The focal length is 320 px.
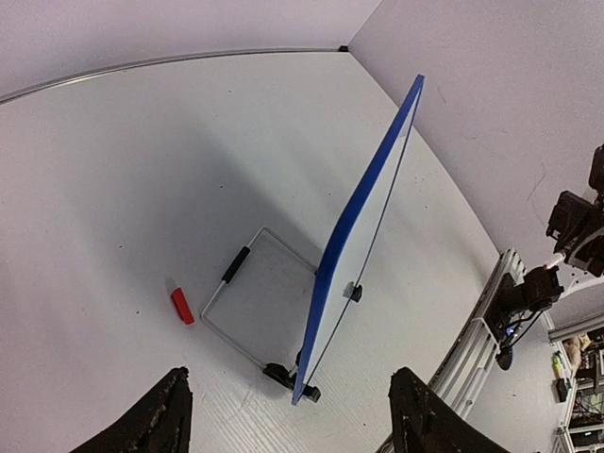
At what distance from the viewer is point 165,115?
45.3 centimetres

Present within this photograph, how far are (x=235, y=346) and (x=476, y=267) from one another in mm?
569

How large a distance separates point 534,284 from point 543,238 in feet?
0.710

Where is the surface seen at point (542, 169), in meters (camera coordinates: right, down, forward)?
(0.597, -0.124, 0.608)

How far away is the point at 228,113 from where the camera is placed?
0.512 metres

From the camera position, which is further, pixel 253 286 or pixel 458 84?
pixel 458 84

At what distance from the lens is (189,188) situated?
0.418 metres

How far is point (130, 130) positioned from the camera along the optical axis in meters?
0.414

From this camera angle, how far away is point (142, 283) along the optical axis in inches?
13.19

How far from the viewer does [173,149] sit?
43.3 centimetres

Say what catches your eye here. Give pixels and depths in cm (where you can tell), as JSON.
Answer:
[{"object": "red cap", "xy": [180, 306], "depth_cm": 33.9}, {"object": "wire stand", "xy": [236, 265]}]

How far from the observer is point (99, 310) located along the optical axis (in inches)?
11.77

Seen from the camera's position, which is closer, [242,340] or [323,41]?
[242,340]

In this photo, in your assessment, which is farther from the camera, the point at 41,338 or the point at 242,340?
the point at 242,340

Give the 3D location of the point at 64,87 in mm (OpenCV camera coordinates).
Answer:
(-364, -211, 389)

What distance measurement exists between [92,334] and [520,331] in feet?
2.750

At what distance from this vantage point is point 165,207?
39.0 cm

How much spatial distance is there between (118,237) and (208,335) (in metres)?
0.157
